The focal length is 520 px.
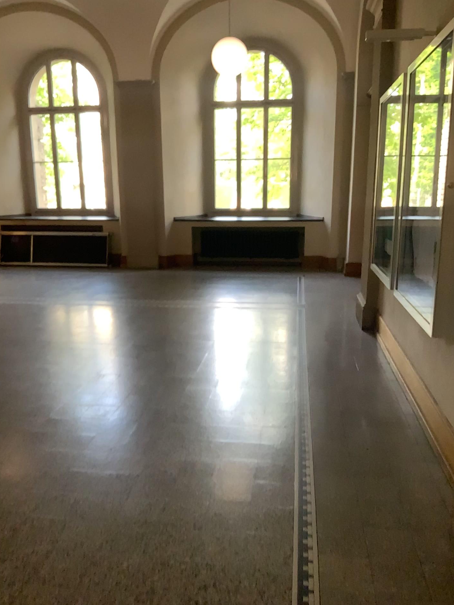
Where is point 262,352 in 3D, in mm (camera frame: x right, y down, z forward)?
(310, 438, 4513)

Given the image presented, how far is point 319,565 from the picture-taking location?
6.62 ft

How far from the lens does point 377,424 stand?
3178 millimetres

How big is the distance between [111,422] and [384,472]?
1.65 m

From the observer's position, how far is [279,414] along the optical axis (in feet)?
11.0

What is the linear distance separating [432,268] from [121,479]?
6.90 feet

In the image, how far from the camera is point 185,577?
76.3 inches

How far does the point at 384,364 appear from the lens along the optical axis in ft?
13.9

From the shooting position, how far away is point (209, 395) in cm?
364

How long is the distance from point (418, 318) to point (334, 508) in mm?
1135

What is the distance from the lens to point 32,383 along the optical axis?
3.93 meters

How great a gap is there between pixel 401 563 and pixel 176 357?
2.70 metres

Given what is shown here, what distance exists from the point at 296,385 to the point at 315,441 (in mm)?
838

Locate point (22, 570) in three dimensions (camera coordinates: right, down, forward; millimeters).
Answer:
(-794, 1043, 2011)

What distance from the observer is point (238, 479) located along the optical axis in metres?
2.62

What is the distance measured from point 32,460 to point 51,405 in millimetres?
745

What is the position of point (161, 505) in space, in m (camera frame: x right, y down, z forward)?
(-0.30, 0.95, 2.41)

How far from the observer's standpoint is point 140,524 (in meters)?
2.27
